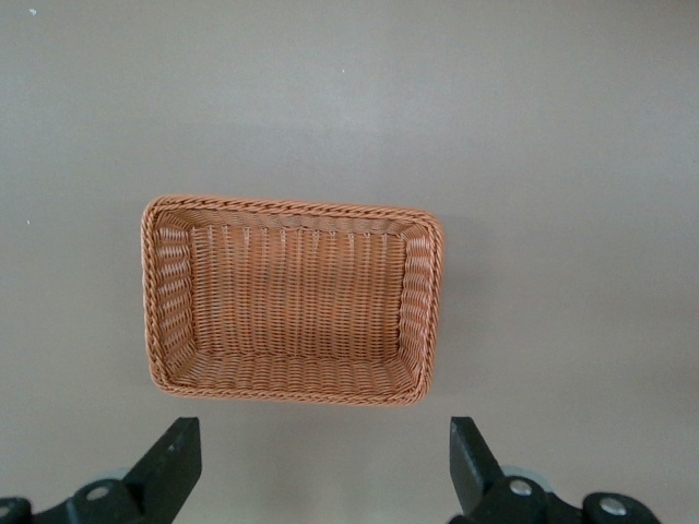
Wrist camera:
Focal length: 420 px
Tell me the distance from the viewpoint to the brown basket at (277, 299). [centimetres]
54.3

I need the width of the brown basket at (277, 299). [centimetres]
23.3

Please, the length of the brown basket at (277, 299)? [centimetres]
33.6

